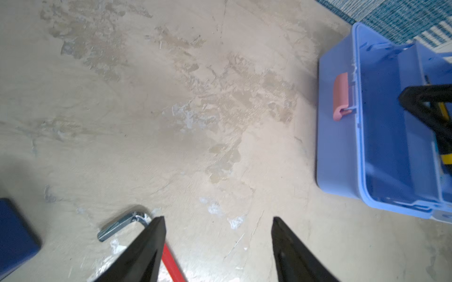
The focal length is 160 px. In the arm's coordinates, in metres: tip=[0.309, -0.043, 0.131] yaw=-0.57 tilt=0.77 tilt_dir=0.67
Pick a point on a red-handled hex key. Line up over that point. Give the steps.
Red-handled hex key: at (172, 266)
Where the gripper would land: (188, 202)
Error right in the picture ≈ -0.016 m
Error up in the picture ≈ -0.062 m
Picture right, in the arm's axes = (cos(yaw), sin(yaw)) = (cos(-0.57), sin(-0.57)) = (0.842, -0.540)
Picture up, in the arm's axes = (-sin(yaw), cos(yaw)) = (0.540, 0.842)
Move = error right · picture right + error up · picture up = -0.016 · (0.842, -0.540) + (-0.062) · (0.540, 0.842) = (-0.047, -0.044) m
Target = tip + move = (0.309, -0.043) + (-0.047, -0.044) = (0.262, -0.087) m
Length of the move = √((-0.047)² + (-0.044)²) = 0.064 m
Lined up to begin with (within 0.02 m)? 0.064 ≥ 0.02, so no
